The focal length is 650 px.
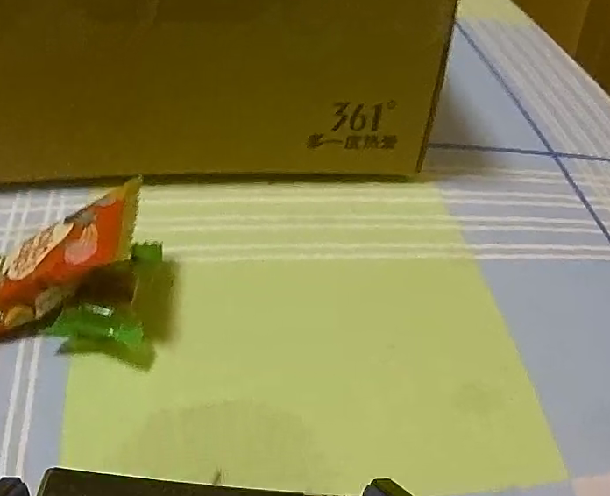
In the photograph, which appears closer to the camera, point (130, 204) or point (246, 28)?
point (130, 204)

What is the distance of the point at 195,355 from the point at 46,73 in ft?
0.38

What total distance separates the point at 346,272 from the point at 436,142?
110 mm

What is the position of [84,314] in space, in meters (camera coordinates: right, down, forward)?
(-0.067, 0.019, 0.190)

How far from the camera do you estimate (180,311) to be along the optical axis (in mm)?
212

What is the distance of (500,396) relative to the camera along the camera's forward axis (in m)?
0.20

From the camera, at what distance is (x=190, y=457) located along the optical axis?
0.17 meters

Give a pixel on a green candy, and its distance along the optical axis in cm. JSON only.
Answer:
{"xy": [105, 327], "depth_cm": 19.1}

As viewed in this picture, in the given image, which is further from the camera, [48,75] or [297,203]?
[297,203]

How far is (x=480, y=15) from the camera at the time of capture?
0.46 m

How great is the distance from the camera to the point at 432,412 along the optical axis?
0.19m

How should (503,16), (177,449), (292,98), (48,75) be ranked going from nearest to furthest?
(177,449) → (48,75) → (292,98) → (503,16)

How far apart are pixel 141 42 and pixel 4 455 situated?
0.14 metres

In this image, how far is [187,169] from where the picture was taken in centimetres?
26.0

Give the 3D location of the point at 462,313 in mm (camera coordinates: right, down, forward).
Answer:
(56, 22, 228)

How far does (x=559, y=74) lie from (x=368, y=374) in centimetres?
29.5

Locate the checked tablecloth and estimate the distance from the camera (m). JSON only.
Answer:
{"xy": [373, 339], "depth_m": 0.213}

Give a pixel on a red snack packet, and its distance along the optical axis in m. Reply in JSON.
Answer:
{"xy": [58, 260], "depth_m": 0.181}

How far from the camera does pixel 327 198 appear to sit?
26.8 cm

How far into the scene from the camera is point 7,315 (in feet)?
0.62
